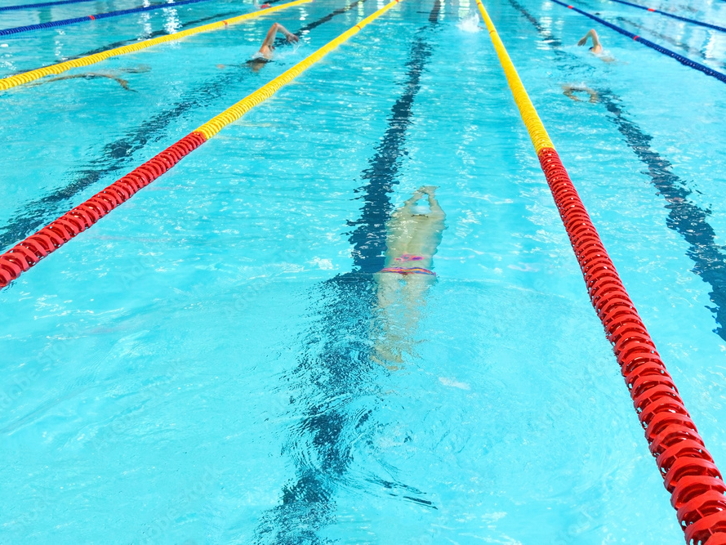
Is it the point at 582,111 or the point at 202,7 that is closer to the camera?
the point at 582,111

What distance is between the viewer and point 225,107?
5.29 m

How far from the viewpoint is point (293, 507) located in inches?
63.9

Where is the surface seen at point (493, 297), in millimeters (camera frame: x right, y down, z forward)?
(531, 99, 2653)

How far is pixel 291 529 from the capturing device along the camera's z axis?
1.56 meters

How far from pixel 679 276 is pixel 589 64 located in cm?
511

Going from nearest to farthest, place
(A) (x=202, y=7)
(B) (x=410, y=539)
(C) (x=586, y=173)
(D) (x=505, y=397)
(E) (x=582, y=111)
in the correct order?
(B) (x=410, y=539) < (D) (x=505, y=397) < (C) (x=586, y=173) < (E) (x=582, y=111) < (A) (x=202, y=7)

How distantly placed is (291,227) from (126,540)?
1.88 meters

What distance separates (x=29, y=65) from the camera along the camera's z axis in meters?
6.44

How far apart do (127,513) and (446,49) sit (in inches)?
289

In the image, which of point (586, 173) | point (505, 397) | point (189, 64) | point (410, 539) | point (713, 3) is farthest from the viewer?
point (713, 3)

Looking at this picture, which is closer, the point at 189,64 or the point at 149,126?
the point at 149,126

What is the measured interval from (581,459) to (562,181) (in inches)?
82.2

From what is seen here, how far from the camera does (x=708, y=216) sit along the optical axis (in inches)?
136

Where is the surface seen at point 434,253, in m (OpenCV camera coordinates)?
(0.33, -0.09, 3.01)

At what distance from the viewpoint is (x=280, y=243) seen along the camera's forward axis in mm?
3042

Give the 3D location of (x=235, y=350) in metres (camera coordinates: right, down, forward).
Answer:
(-0.44, 0.27, 2.23)

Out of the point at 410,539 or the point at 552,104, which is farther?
the point at 552,104

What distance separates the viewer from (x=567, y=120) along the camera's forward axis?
514 centimetres

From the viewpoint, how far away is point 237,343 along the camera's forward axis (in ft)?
7.43

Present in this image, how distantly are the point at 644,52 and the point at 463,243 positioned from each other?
629 centimetres

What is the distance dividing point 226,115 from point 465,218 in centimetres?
230

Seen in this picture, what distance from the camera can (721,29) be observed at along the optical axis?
33.8ft
